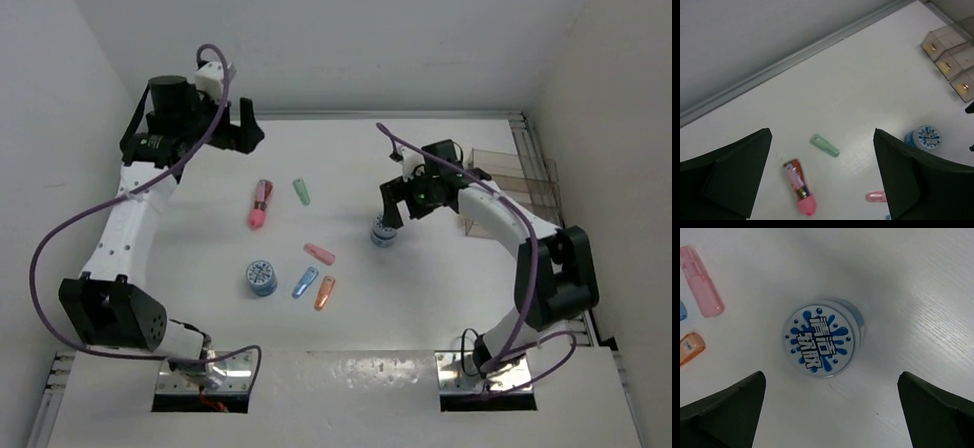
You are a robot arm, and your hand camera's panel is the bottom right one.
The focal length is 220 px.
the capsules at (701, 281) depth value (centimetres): 25.4
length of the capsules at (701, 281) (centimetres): 8.5
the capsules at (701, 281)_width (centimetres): 2.5
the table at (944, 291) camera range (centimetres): 21.2
